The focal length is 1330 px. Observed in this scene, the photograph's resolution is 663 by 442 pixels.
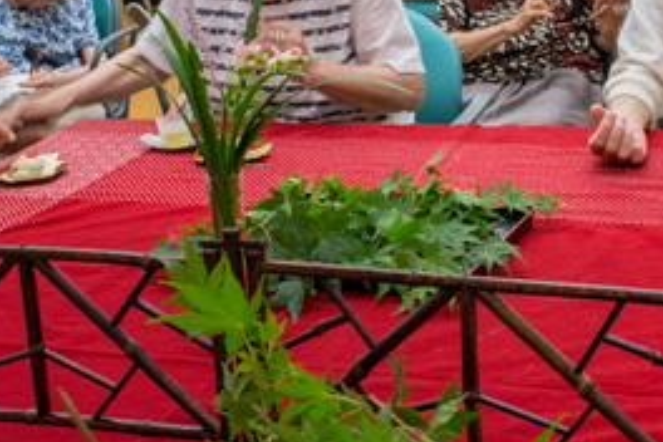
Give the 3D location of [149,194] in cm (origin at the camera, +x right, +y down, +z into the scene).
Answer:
(-31, -5, 235)

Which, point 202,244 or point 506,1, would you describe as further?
point 506,1

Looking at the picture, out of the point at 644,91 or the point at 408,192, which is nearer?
the point at 408,192

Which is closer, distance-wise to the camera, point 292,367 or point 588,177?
point 292,367

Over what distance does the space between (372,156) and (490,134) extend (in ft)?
0.87

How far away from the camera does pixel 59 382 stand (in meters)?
1.67

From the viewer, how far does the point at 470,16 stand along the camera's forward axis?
348cm

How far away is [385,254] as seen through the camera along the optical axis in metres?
1.73

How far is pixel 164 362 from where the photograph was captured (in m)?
1.69

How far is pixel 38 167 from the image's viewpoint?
2482 mm

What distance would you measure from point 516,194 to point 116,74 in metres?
1.15

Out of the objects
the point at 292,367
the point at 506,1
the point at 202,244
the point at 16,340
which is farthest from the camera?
the point at 506,1

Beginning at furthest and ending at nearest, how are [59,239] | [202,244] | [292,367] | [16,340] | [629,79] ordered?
[629,79] → [59,239] → [16,340] → [202,244] → [292,367]

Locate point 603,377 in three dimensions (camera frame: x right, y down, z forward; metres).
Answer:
(0.32, 0.18, 1.54)

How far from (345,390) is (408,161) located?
1305 mm

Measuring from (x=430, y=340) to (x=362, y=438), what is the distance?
28.5 inches

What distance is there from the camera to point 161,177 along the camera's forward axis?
2.45 metres

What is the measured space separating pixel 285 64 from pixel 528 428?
1.79 ft

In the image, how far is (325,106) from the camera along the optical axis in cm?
284

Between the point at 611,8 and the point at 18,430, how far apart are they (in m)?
2.19

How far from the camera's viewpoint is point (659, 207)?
2.07 m

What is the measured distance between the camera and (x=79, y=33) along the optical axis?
387cm

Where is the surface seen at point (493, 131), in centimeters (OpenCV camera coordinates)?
(32, -17, 257)
